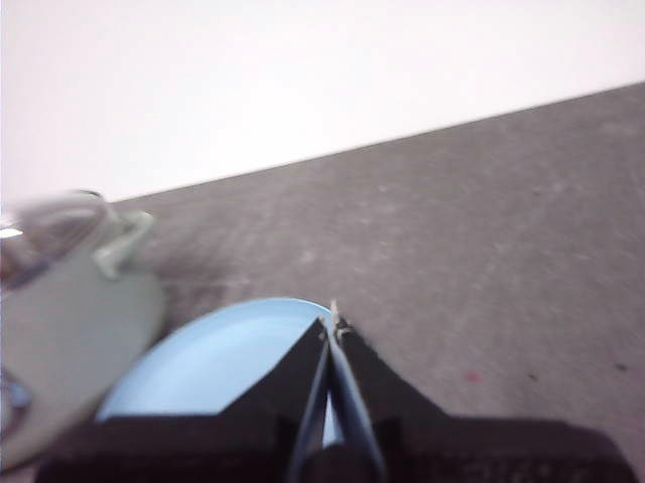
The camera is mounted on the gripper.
- The surface at [431, 53] to the plate seen at [218, 356], how far?
- about 53.3 centimetres
- The plate seen at [218, 356] farther than the surface at [490, 439] by?
- about 33.6 centimetres
- I'd like the distance from the camera to the surface at [431, 53].
- about 67.6 centimetres
- Taking the surface at [71, 314] as the reference, how far behind it is the surface at [170, 185] in depth?
- about 53.5 centimetres
- how far away is the surface at [450, 286] from the camera in this shot
- about 39.2 centimetres
- camera to the surface at [147, 201] distance pls
- about 85.5 centimetres
- Find the distance between the surface at [467, 251] and the camera.
- about 43.0 centimetres
- Determine the distance from the surface at [490, 439] to the surface at [71, 314].
- about 34.9 centimetres
